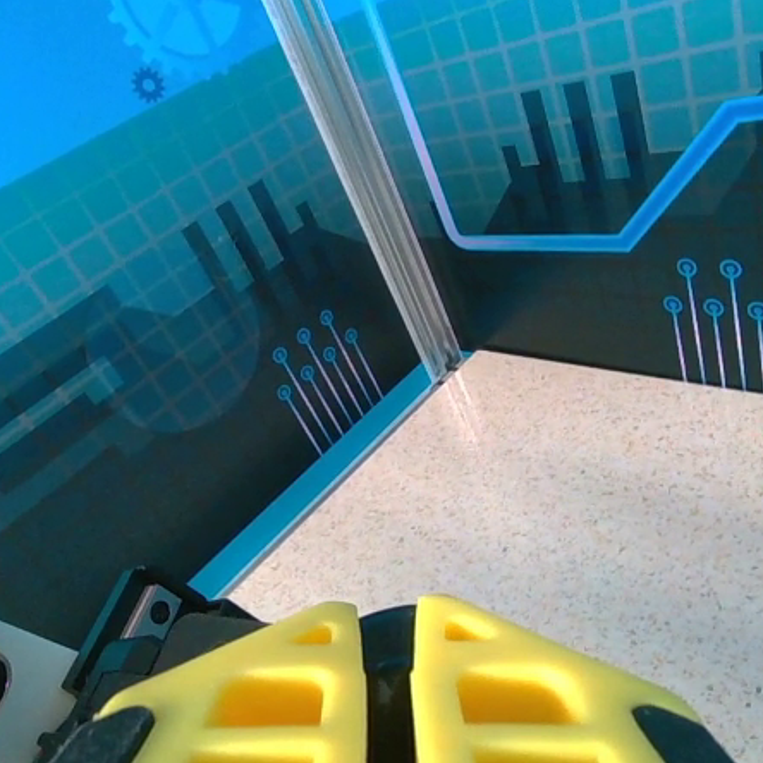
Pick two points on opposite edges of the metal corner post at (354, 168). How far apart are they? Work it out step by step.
True span ≈ 5.4 cm
Edges: (339, 175), (383, 156)
Apparent span = √((383 − 339)² + (175 − 156)²) = 48 px
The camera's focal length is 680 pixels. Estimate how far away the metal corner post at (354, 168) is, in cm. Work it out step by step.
Distance = focal length × true span ÷ apparent span = 680 × 5.4 ÷ 48 = 76.5 cm
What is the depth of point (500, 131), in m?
0.628
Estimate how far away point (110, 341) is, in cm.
62.8
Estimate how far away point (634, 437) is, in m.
0.618
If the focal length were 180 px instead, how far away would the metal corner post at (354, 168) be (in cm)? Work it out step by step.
Distance = focal length × true span ÷ apparent span = 180 × 5.4 ÷ 48 = 20.3 cm
